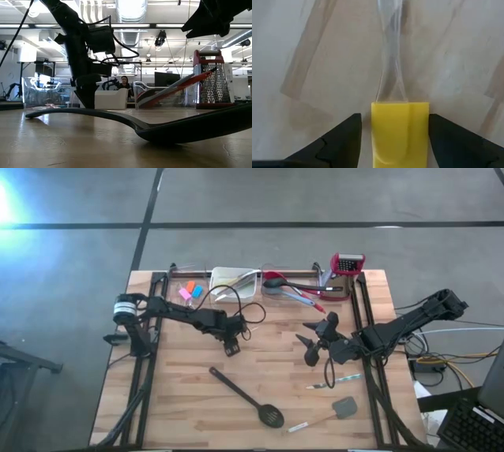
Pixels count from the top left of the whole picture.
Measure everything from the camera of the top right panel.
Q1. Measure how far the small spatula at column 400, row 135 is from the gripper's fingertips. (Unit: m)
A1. Approx. 0.015 m.

